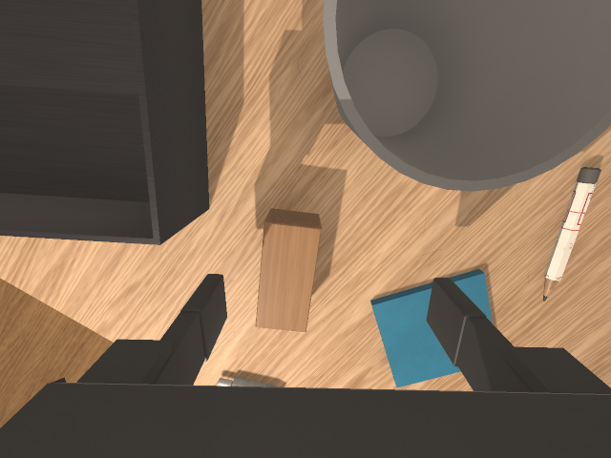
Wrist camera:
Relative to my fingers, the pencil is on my right.
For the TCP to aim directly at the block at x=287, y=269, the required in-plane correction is 2.2 cm to the left and 0.9 cm up.
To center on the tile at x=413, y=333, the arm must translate right.
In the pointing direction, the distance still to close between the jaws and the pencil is 4.4 cm.
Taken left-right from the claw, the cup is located 6.6 cm to the right.
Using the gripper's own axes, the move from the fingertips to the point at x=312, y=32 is 0.8 cm to the left, 13.4 cm up and 5.0 cm forward.
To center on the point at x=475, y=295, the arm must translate right.
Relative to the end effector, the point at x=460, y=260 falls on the right.
